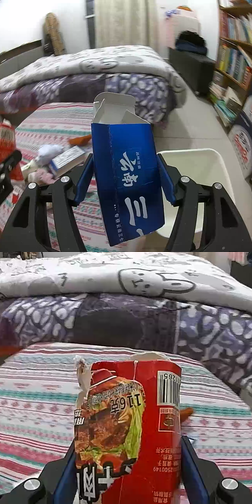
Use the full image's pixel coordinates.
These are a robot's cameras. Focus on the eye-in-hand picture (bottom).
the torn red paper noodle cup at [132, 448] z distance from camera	8.9 centimetres.
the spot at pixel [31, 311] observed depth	59.1 centimetres.
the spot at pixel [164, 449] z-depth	8.9 centimetres.
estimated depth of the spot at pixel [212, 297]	51.6 centimetres.
